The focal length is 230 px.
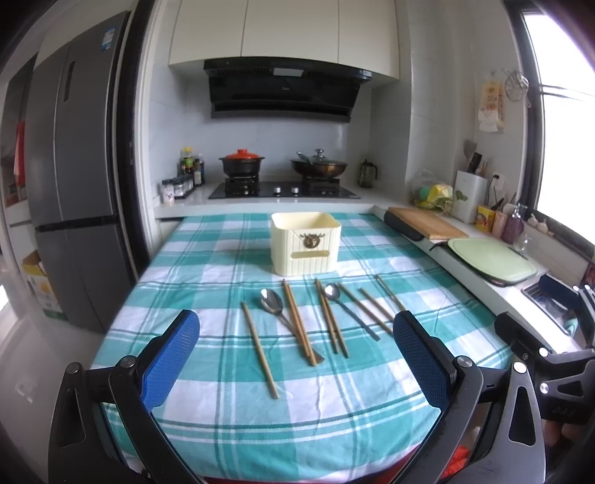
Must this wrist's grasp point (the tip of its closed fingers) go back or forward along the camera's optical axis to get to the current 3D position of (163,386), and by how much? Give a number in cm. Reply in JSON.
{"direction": "back", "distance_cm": 6.3}

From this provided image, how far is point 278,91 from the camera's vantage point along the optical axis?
3.662 feet

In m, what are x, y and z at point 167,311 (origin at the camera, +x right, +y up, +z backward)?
(-0.269, -0.136, -0.417)

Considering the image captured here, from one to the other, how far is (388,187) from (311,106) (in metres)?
0.692

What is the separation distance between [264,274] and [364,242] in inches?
15.44

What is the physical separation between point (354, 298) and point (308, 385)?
0.797 ft

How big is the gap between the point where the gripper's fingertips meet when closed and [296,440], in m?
0.222

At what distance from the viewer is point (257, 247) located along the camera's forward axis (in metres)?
0.713

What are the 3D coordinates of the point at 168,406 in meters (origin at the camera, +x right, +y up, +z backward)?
(-0.179, -0.225, -0.228)

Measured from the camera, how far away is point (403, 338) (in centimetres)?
9.6

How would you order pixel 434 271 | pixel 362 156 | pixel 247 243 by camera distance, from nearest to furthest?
pixel 434 271 → pixel 247 243 → pixel 362 156

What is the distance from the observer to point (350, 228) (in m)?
0.900

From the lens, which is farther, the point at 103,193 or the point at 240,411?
the point at 103,193

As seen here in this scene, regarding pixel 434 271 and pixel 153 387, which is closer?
pixel 153 387

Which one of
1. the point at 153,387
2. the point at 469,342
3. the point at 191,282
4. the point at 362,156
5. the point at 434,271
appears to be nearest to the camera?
the point at 153,387

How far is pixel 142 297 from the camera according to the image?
17.40 inches

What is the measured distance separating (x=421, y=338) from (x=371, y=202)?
1.089m

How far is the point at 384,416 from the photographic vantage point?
0.777ft

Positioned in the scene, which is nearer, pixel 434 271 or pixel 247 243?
pixel 434 271

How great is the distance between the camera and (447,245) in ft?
2.007

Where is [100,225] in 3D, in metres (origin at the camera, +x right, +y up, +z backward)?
(-0.933, 0.100, -0.799)

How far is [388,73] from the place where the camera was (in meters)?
0.946

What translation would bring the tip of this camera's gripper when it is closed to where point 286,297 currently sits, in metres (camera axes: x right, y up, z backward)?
(-0.019, -0.075, -0.360)

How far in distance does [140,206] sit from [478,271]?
122.6cm

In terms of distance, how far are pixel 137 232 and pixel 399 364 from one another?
1059 millimetres

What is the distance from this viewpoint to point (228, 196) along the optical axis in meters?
1.063

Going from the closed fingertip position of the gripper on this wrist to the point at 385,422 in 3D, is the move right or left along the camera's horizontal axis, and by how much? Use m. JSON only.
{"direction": "right", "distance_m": 0.124}
